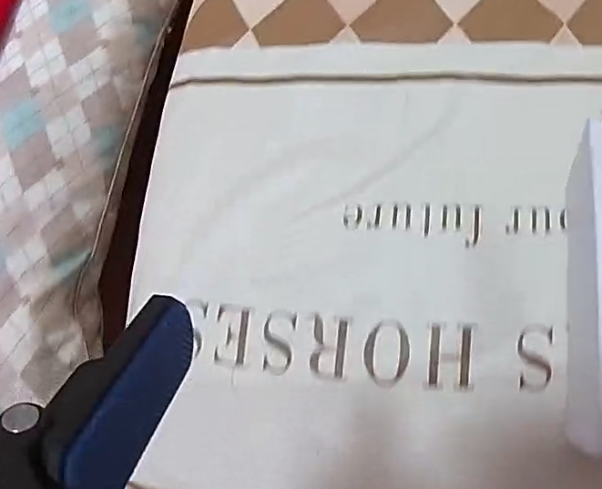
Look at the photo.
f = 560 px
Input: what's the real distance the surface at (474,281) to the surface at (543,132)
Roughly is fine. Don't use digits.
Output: eighty-one millimetres
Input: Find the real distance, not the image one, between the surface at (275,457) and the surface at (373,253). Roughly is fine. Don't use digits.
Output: one hundred six millimetres
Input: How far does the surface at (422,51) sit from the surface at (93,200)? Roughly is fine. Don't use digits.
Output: two hundred thirty millimetres
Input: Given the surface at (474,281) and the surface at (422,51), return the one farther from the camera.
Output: the surface at (422,51)
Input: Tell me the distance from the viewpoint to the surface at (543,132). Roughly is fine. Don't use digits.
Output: two hundred forty-six millimetres
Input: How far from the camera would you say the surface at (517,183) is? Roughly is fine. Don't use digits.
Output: two hundred forty-five millimetres
